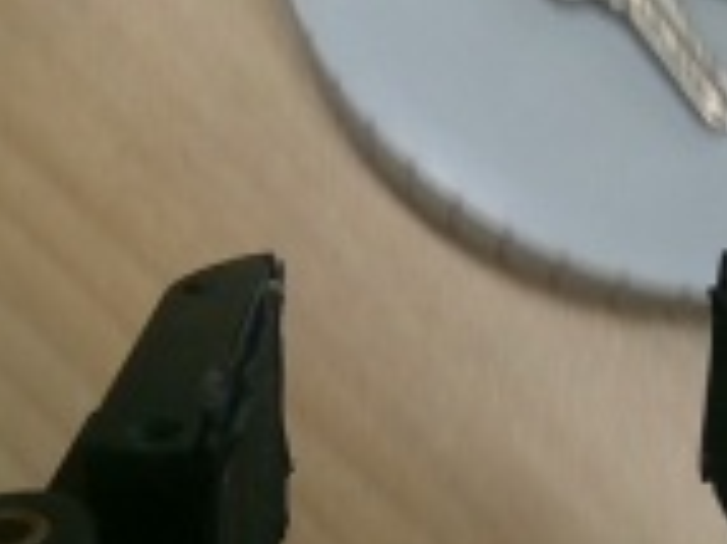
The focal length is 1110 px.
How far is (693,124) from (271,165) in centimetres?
7.4

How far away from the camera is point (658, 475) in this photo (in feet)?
0.59

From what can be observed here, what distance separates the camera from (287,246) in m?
0.20

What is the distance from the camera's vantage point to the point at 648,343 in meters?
0.19

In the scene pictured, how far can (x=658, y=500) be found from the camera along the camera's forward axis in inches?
7.07

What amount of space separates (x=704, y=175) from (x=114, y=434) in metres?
0.13

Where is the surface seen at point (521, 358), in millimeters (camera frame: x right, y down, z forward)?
(27, 15, 188)

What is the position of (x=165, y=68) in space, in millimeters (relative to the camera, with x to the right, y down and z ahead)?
(-37, -38, 208)

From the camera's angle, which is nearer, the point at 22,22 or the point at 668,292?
the point at 668,292

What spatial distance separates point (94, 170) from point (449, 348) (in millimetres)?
73

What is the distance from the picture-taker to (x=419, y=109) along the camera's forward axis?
0.19 meters

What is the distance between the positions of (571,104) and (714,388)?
0.09m

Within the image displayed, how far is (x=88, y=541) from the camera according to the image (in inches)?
2.75

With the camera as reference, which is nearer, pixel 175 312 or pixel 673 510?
pixel 175 312

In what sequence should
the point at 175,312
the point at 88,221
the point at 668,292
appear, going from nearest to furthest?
the point at 175,312
the point at 668,292
the point at 88,221

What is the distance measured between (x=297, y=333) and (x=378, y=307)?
0.048ft

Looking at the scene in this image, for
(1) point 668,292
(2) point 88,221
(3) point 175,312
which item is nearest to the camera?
(3) point 175,312

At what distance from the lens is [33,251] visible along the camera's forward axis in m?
0.20

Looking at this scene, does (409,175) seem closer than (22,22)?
Yes

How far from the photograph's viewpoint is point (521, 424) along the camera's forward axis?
18.5 centimetres

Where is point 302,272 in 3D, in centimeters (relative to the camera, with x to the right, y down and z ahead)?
(-1.1, 0.0, 19.5)

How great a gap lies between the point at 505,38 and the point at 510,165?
0.02 metres

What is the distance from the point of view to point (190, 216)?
0.20 meters
